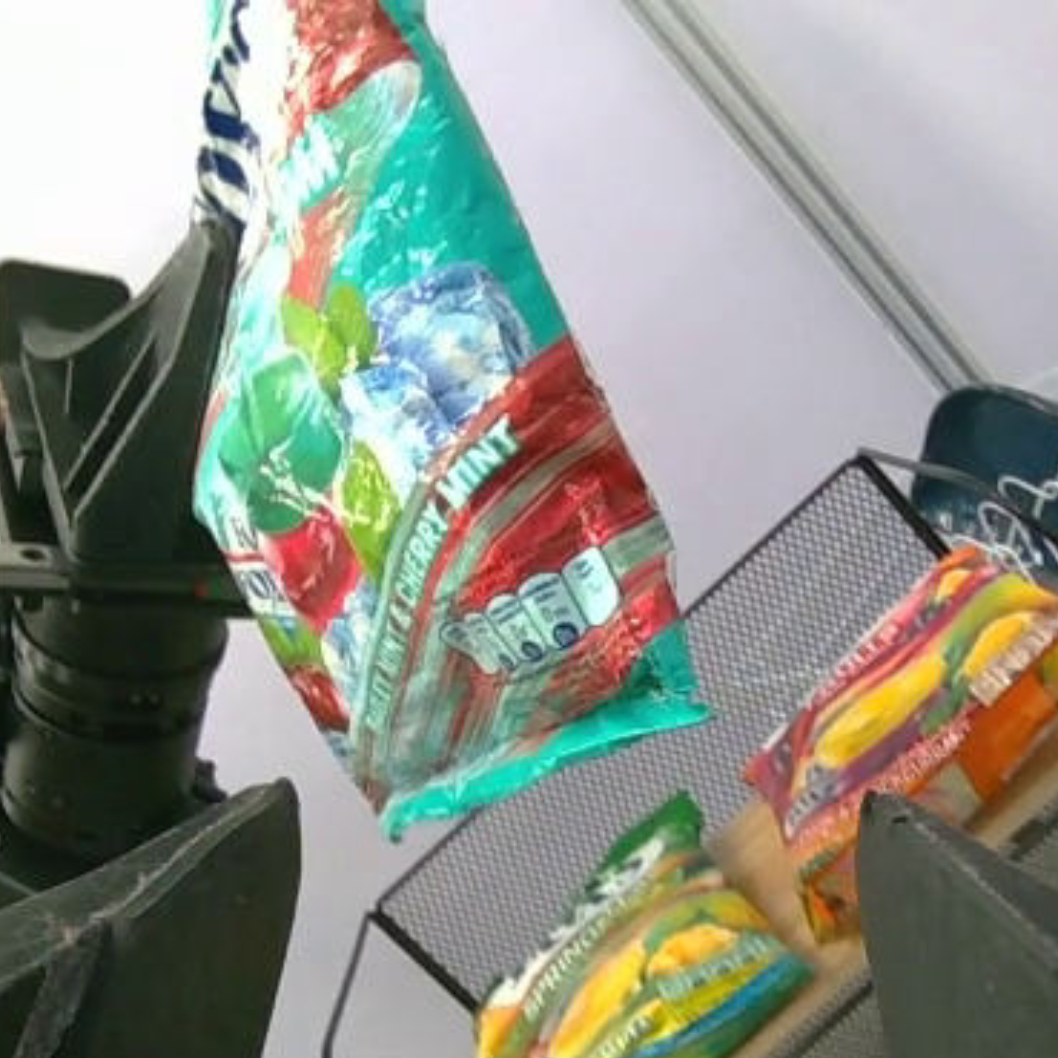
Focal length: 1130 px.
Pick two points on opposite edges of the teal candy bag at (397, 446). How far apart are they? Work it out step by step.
Physical size: about 14.1 cm
Edges: (215, 57), (548, 769)
Size in pixels = sqrt((548 - 215)^2 + (769 - 57)^2) = 786 px
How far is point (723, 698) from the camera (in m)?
0.48
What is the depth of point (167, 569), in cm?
27.2
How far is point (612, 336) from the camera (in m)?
0.87
